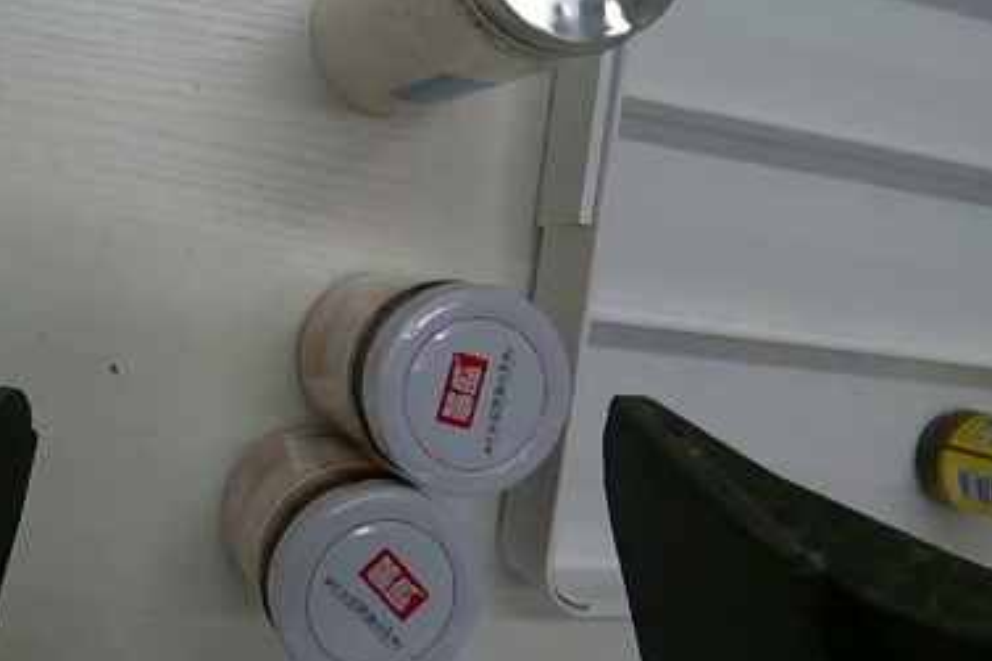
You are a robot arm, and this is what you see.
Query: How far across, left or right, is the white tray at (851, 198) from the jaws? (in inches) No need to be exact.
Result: 8 right
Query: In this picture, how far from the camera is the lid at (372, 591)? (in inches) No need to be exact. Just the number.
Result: 11
